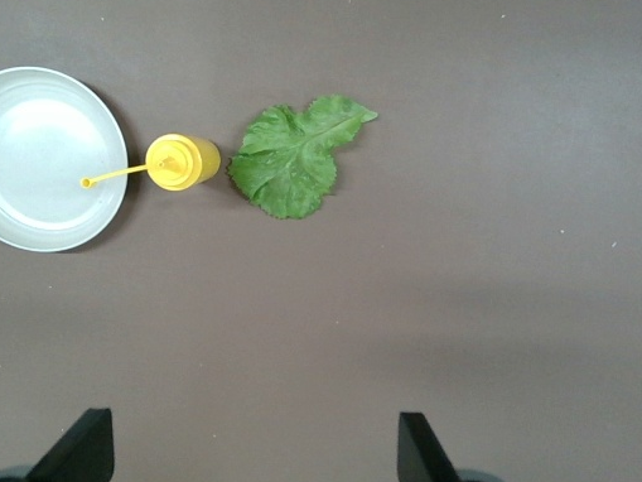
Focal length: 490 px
Out of the point at (458, 164) and the point at (39, 467), which one is the farther away? Looks like the point at (458, 164).
What's the camera's distance to the point at (22, 468)? Round it. It's 0.60 metres away.
depth of the point at (515, 63)
Round it. Somewhere near 0.55 metres.
